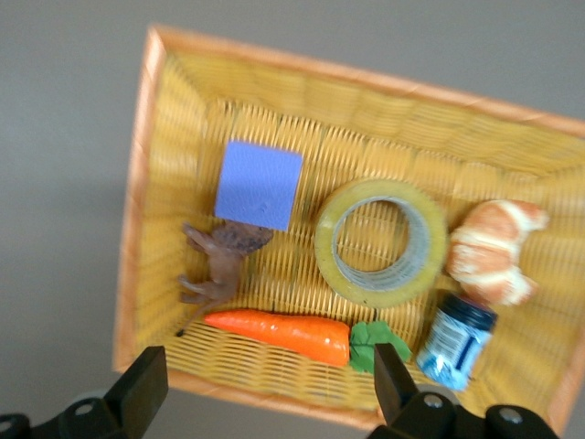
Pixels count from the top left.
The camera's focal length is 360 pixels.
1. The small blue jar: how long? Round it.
8cm
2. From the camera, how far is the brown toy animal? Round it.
32cm
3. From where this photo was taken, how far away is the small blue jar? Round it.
31cm
